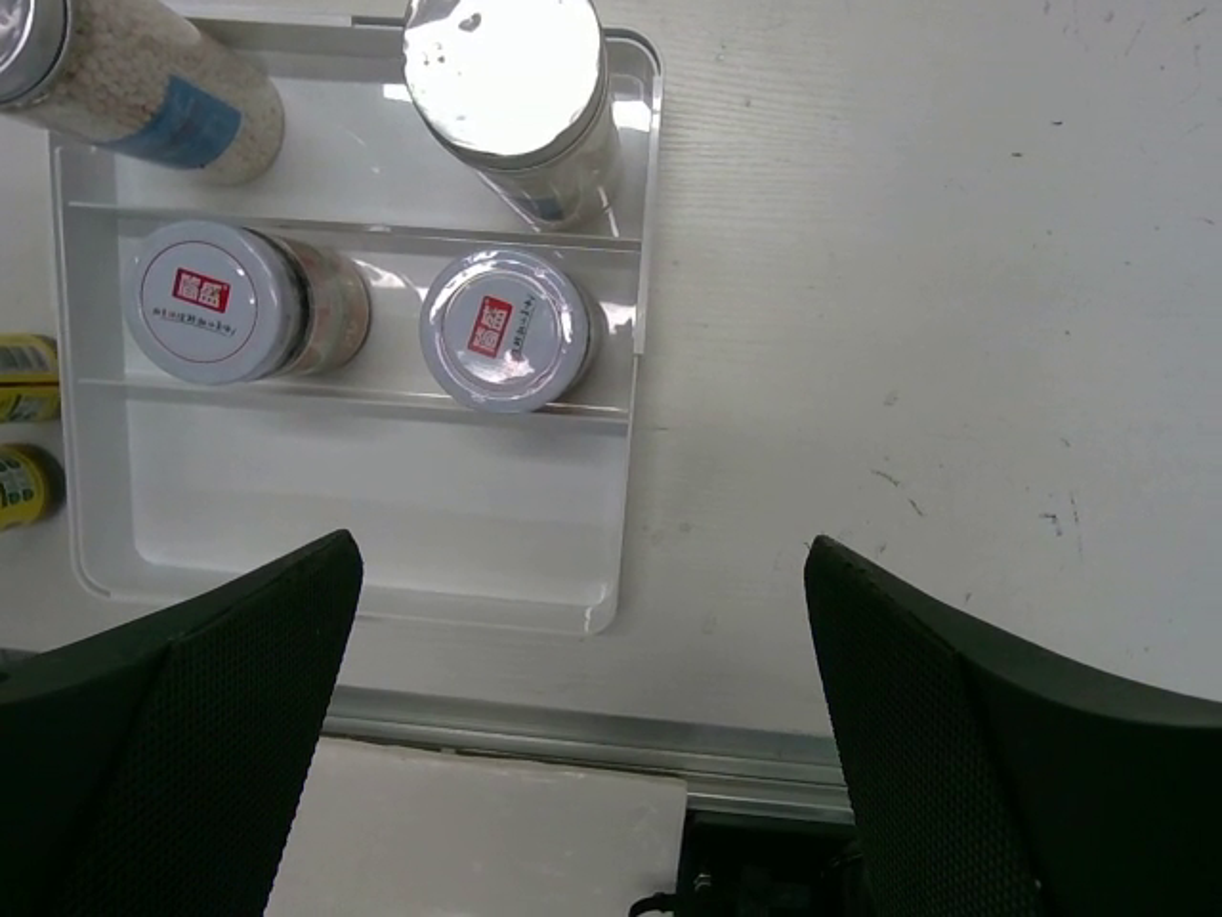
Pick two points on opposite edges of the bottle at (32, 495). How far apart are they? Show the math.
True span ~ 4.1 cm
Opposite edges: (32, 446), (32, 524)
Apparent span = 524 - 446 = 78 px
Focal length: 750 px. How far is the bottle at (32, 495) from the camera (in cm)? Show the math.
Distance = focal length * true span / apparent span = 750 * 4.1 / 78 = 39.4 cm
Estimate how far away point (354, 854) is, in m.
0.419
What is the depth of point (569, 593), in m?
0.389
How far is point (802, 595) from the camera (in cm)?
38.5
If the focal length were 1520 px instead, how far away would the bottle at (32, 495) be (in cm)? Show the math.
Distance = focal length * true span / apparent span = 1520 * 4.1 / 78 = 79.9 cm
